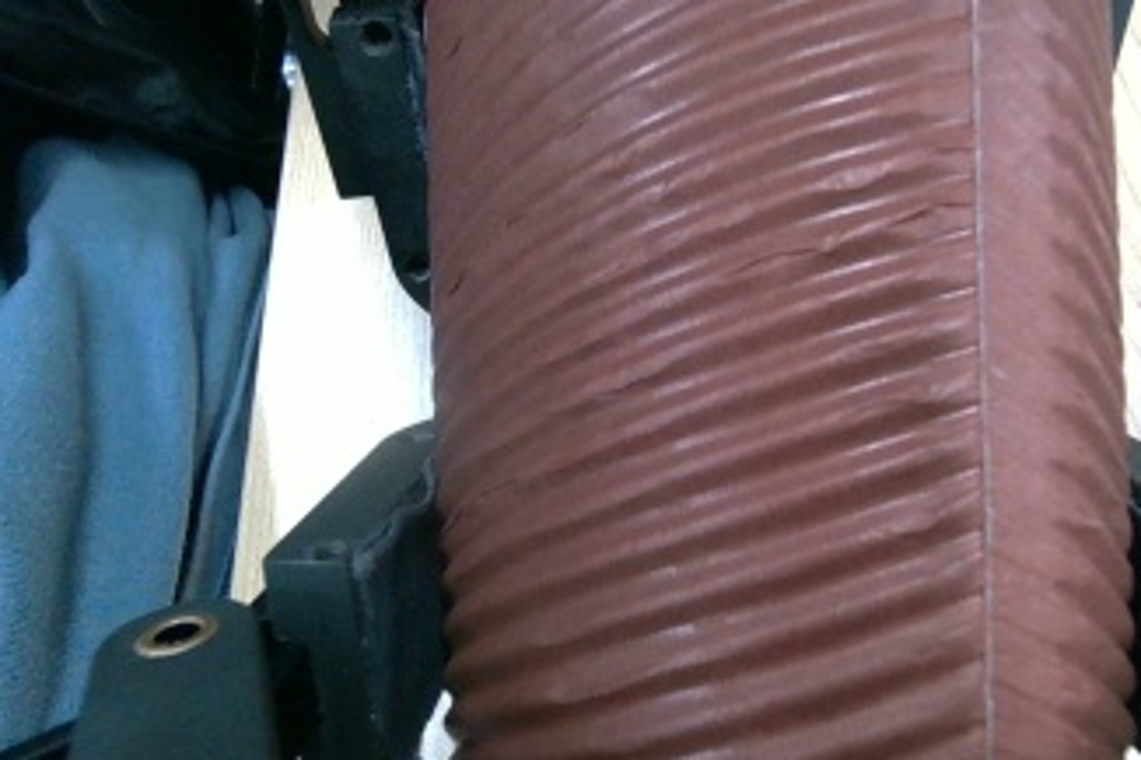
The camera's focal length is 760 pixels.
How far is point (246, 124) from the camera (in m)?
0.262
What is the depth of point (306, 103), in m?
0.241
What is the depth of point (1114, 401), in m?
0.068
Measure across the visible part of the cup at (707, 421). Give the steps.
Physical size: about 6.2 cm
Opposite edges: (443, 427), (1122, 412)
Size in the image = sqrt((1122 - 443)^2 + (427 - 412)^2) = 679 px
